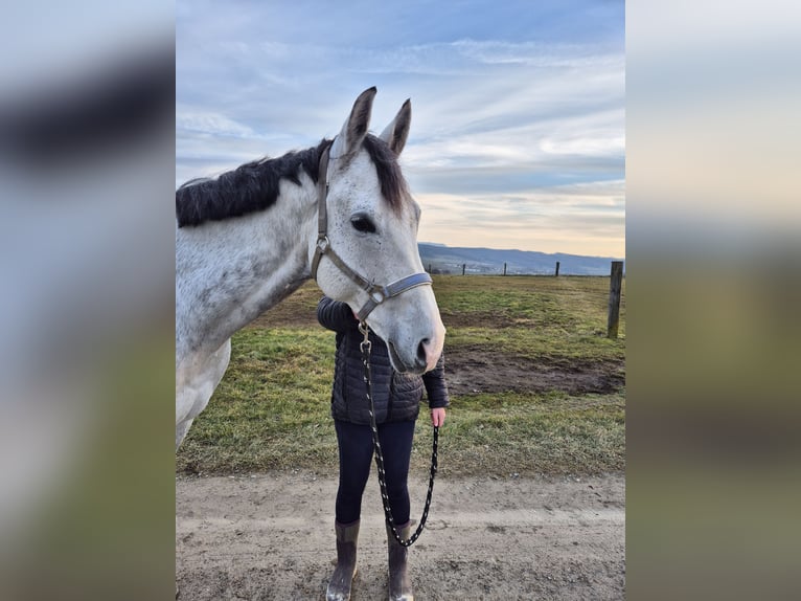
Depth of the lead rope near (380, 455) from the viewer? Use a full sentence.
The camera's distance to the lead rope near (380, 455) comes out to 2.00 m.
